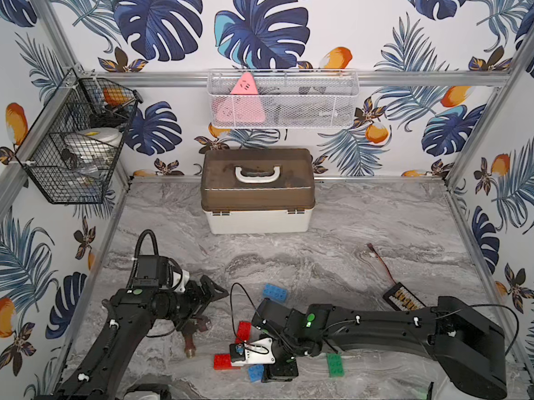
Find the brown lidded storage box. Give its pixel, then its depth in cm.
(276, 194), 95.8 cm
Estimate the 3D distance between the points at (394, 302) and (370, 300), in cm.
6.3
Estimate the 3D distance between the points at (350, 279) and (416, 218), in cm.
33.9
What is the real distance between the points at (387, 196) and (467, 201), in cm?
28.2
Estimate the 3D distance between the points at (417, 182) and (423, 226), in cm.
21.9
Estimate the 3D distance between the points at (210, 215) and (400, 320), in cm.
61.0
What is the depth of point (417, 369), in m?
0.84
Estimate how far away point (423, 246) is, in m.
1.06
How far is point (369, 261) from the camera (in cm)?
102.3
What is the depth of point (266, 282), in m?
0.97
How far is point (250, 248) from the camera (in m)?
1.06
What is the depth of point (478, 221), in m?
1.12
